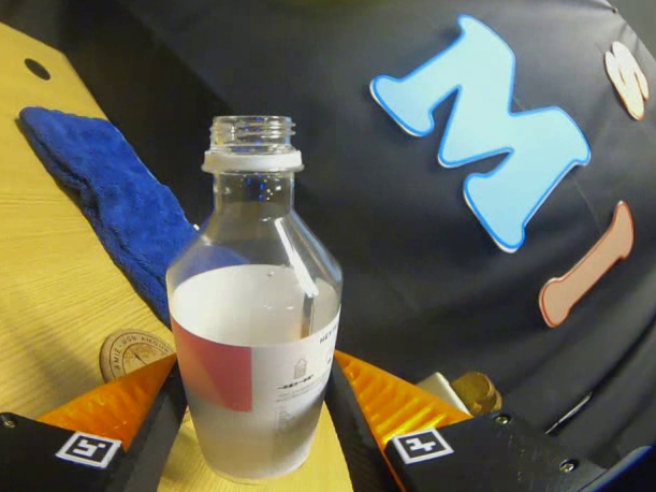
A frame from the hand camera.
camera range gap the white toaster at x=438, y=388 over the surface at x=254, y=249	34 cm
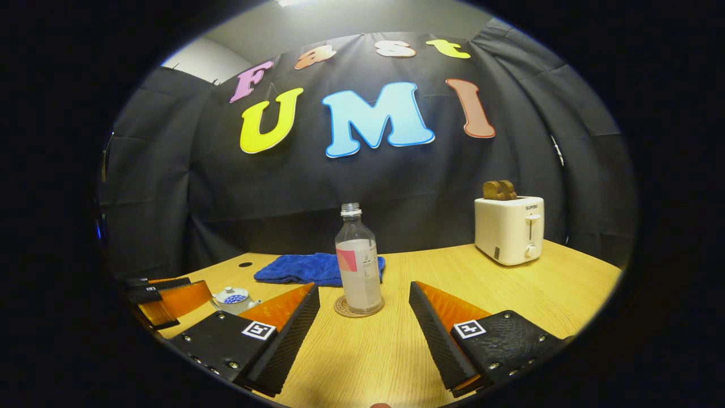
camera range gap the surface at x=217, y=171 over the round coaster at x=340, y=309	40 cm
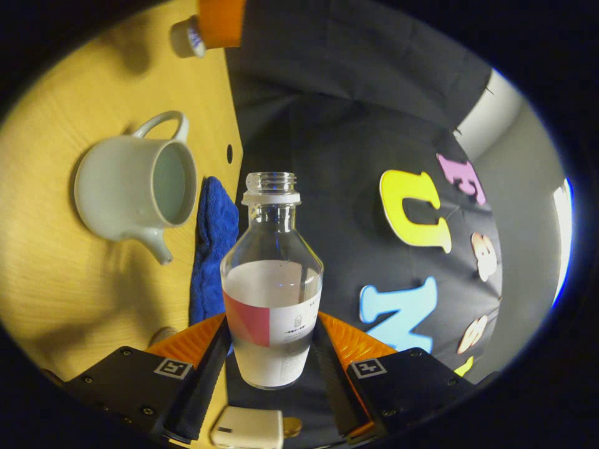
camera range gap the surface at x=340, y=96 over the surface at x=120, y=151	76 cm
